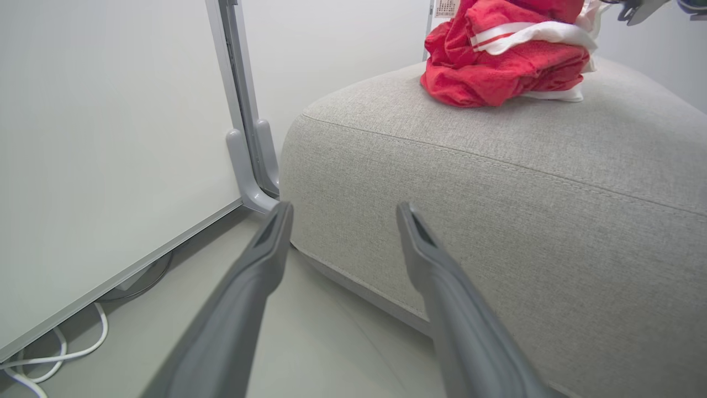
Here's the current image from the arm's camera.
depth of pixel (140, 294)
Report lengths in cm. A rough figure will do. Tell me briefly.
The estimated depth of pixel (140, 294) from the camera is 51 centimeters.
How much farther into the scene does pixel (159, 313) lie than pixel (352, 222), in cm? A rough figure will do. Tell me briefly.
Pixel (159, 313) is farther from the camera than pixel (352, 222) by 14 centimeters.
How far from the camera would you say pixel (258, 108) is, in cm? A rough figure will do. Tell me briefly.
The camera sees pixel (258, 108) at a depth of 62 centimeters.
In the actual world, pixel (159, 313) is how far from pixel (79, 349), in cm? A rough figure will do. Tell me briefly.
The distance of pixel (159, 313) from pixel (79, 349) is about 12 centimeters.
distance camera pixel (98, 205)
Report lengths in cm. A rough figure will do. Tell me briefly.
The distance from the camera to pixel (98, 205) is 40 centimeters.
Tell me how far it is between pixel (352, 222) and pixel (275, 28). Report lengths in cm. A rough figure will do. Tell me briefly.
The real-world distance between pixel (352, 222) and pixel (275, 28) is approximately 50 centimeters.
